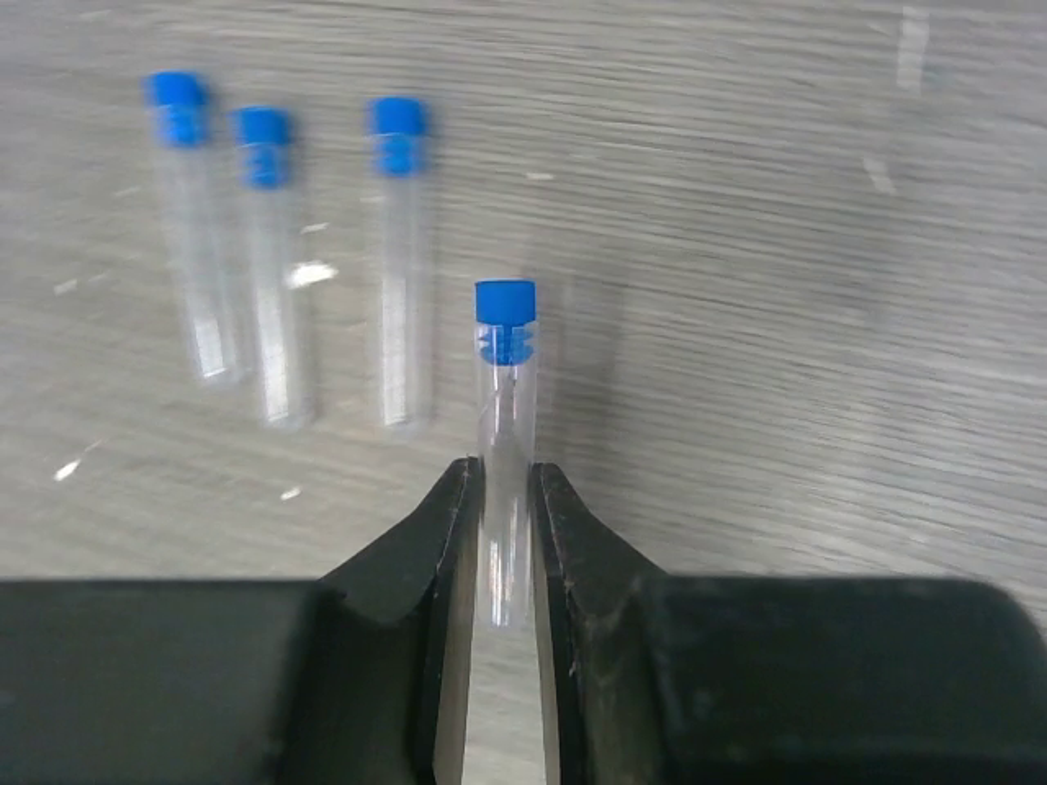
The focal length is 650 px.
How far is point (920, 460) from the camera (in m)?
0.148
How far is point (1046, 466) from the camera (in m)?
0.143
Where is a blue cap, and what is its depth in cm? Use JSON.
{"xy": [175, 94], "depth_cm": 16.6}
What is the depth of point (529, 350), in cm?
13.3
